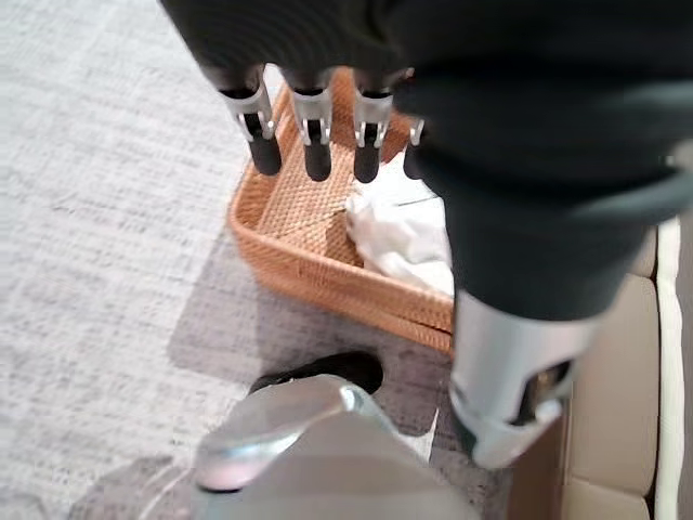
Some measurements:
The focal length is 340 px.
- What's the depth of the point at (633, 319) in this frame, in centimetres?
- 39.8 cm
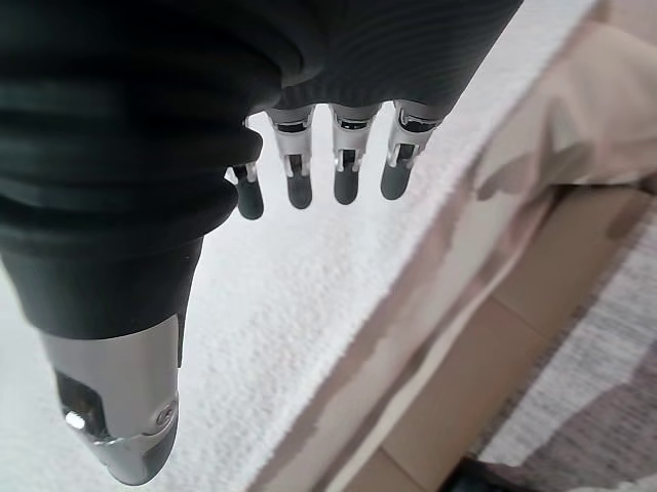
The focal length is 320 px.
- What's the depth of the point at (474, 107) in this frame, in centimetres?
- 30.0 cm
